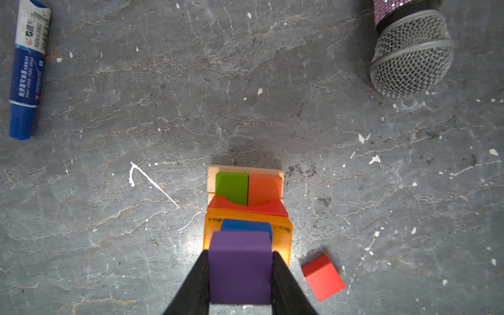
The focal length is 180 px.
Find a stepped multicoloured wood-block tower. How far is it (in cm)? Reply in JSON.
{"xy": [231, 188], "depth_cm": 15.8}
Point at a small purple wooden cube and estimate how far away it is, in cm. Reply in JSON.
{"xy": [239, 275], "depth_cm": 8.5}
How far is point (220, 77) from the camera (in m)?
0.180
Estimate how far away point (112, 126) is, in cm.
19.0
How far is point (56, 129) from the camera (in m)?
0.194
